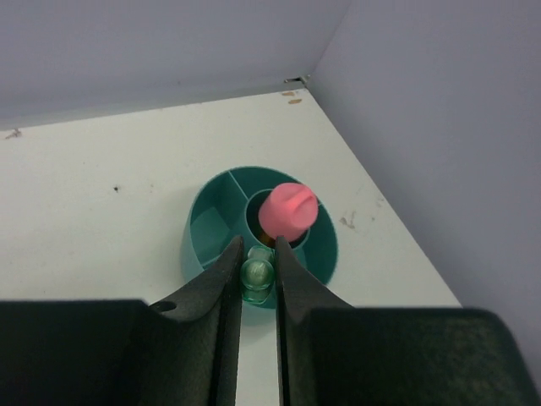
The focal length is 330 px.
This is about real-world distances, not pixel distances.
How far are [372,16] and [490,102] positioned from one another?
22.6 cm

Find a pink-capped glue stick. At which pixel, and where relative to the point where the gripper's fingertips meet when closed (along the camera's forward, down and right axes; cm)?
(287,210), offset (10.3, -2.1, 1.7)

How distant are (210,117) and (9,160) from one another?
245mm

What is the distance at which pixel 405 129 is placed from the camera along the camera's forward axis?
0.52 meters

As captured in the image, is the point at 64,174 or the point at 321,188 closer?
the point at 64,174

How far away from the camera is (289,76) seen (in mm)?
614

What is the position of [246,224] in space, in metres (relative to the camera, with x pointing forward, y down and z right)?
(0.272, 0.016, -0.024)

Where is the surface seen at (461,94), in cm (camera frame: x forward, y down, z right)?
(43.7, -14.9, 24.8)

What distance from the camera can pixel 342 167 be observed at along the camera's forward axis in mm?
532

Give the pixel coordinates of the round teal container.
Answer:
[207, 228]

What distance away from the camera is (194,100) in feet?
1.64

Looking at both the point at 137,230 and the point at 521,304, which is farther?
the point at 521,304

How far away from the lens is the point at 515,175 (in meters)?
0.41

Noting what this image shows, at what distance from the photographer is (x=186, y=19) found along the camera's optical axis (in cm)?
40.5

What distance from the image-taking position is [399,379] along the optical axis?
30 mm

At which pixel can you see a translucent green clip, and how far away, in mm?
[256, 272], 115 mm

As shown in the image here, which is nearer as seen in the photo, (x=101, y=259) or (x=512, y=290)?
(x=101, y=259)

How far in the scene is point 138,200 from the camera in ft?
1.24

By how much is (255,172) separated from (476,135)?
0.31 m
